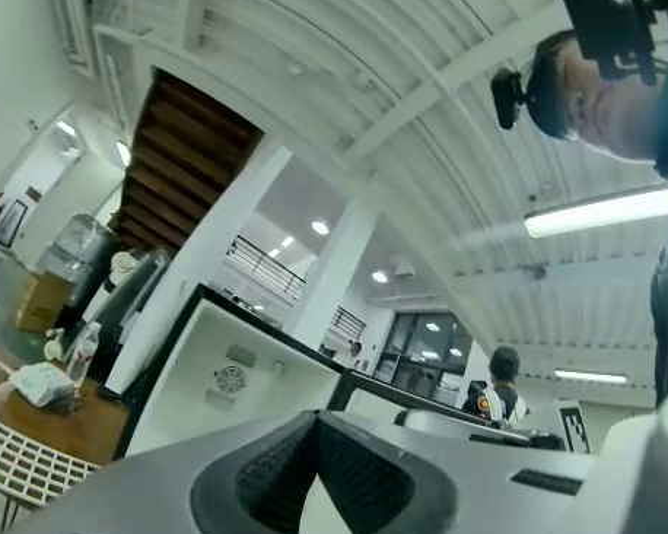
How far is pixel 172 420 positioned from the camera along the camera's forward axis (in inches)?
15.83

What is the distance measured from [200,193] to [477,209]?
9.038 ft

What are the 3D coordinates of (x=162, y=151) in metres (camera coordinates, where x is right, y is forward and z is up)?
(-1.798, 1.919, 1.352)

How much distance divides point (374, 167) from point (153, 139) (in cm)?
225.1

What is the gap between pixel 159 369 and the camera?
29.0cm

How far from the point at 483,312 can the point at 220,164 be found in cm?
390.1

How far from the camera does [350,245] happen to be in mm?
1681

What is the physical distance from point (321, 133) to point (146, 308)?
1835mm

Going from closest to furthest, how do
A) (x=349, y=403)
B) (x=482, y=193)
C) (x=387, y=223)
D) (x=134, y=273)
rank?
(x=349, y=403), (x=134, y=273), (x=482, y=193), (x=387, y=223)

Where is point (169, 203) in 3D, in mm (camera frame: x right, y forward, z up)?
(-1945, 2264, 846)

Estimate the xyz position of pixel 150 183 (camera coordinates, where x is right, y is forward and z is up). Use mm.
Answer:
(-2048, 2031, 1061)

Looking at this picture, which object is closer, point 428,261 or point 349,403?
point 349,403

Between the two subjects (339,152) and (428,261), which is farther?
(428,261)

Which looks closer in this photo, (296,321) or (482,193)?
(296,321)

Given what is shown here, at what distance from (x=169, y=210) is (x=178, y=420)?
2.70m

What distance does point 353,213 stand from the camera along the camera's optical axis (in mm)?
1773

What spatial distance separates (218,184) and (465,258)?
2849 mm

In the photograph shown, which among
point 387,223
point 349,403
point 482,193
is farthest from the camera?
point 387,223

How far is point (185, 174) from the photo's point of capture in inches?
82.51

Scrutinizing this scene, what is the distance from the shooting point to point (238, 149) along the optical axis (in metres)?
2.02

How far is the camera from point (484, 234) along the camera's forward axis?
1998 millimetres

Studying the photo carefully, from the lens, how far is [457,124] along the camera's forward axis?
1.36 metres

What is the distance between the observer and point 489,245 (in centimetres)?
207.1
